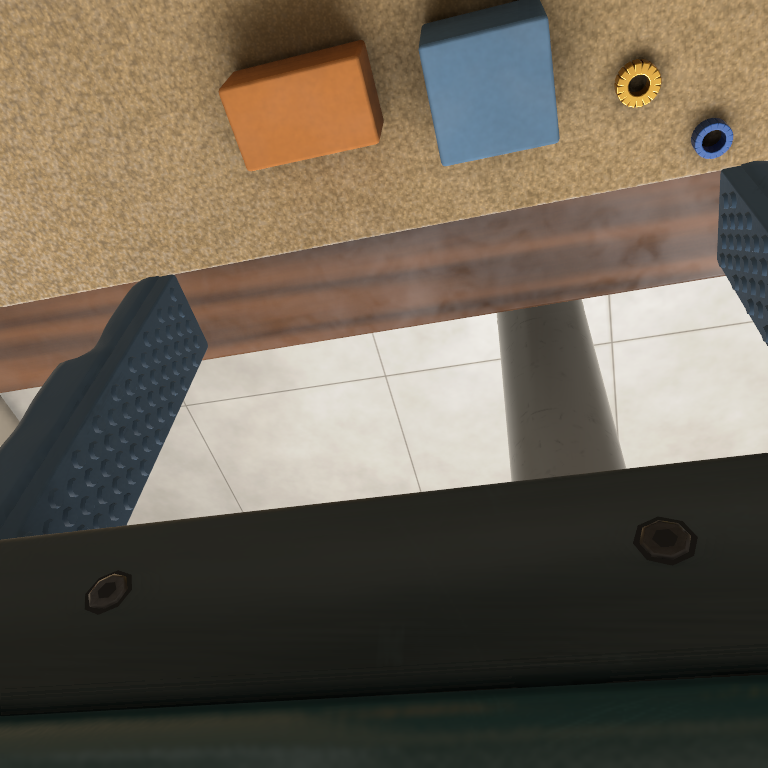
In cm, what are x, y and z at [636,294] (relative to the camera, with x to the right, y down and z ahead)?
(51.3, -18.2, 145.7)

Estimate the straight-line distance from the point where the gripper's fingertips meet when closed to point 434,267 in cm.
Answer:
47.4

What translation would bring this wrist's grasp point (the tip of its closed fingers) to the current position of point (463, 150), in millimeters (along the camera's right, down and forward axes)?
(43, -133, 333)

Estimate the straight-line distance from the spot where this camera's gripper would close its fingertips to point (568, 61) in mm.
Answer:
419

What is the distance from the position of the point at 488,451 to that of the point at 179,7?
1391 mm

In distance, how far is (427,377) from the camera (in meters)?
1.630

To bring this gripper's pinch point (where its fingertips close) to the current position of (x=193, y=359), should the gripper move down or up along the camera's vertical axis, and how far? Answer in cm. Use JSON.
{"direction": "down", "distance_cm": 1.9}

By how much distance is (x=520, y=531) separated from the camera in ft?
0.203

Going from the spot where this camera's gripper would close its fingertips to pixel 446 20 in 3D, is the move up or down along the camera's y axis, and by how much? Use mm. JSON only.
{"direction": "up", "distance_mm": 219}

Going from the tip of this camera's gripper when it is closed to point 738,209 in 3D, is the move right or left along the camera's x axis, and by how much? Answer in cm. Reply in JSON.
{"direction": "right", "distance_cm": 5.1}

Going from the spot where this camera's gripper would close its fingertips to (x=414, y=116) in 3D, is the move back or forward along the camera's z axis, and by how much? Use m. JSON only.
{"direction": "forward", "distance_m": 0.380}

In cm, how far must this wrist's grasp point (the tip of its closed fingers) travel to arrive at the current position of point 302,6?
41.8

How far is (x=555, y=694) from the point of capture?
0.167 ft

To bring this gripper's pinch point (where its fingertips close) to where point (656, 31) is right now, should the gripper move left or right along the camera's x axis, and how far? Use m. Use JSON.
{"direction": "right", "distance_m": 0.173}

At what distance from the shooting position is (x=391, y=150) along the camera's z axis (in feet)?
1.797

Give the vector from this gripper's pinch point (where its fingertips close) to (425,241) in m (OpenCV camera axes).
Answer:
(0.024, -0.095, 0.452)

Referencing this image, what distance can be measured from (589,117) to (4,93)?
0.438 m

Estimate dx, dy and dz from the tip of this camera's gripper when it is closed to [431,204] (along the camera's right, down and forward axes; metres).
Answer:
(0.027, -0.119, 0.422)

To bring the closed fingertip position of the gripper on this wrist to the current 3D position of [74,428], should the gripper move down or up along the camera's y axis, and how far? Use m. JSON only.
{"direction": "down", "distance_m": 0.032}

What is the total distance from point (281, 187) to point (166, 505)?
1.575 metres
